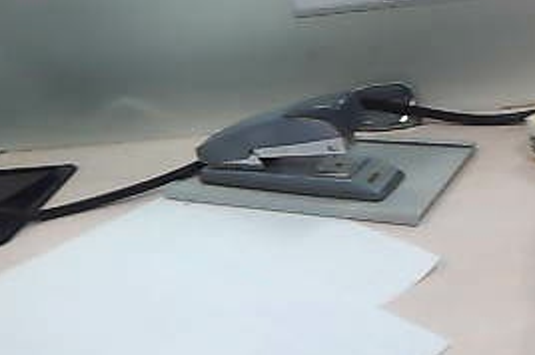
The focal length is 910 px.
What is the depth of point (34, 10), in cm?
66.8
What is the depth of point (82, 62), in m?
0.679
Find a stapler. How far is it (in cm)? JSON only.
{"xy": [292, 148], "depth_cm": 54.3}
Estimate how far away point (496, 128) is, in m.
0.582
